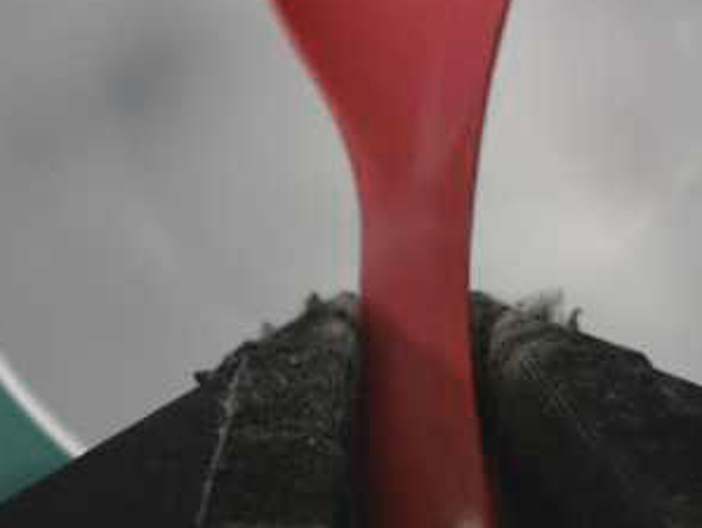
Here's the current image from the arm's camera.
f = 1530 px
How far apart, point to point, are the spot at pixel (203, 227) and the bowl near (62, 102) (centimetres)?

3cm

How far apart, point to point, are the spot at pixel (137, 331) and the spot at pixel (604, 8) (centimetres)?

10cm

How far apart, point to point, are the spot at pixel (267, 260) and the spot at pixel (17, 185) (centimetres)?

5cm

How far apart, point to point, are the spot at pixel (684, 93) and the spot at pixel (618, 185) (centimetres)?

2cm

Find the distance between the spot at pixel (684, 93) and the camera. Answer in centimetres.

25cm

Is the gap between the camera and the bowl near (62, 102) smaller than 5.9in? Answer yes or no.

no

